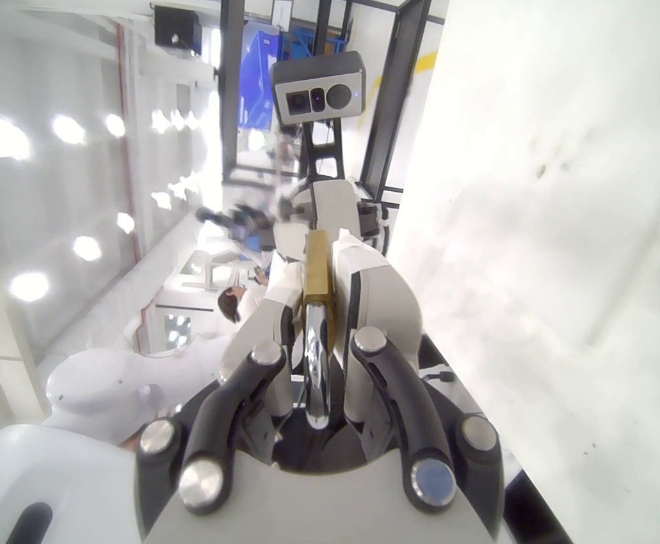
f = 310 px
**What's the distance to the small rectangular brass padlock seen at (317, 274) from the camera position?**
11.5 centimeters from the camera.

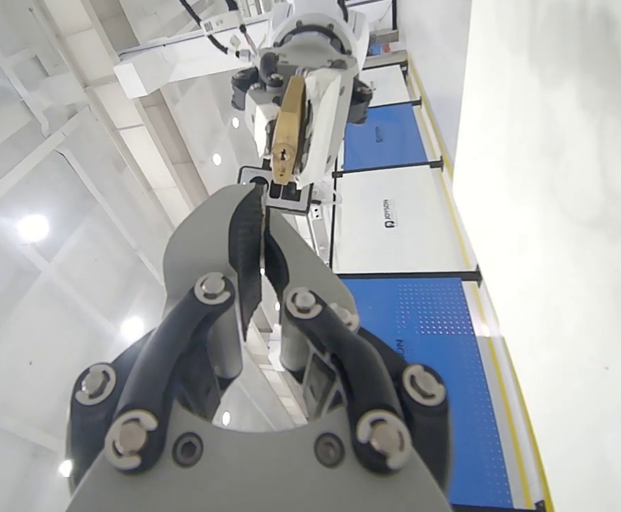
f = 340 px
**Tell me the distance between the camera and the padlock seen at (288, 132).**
Looks like 14.5 centimeters.

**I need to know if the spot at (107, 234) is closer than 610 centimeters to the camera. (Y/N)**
Y

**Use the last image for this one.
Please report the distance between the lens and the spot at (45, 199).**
I'd say 243.6 centimeters.

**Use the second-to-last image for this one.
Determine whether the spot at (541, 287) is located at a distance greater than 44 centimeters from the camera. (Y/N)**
N

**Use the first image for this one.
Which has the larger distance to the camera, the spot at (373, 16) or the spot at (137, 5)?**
The spot at (137, 5) is farther.

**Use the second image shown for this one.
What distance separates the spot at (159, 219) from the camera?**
Roughly 381.3 centimeters.

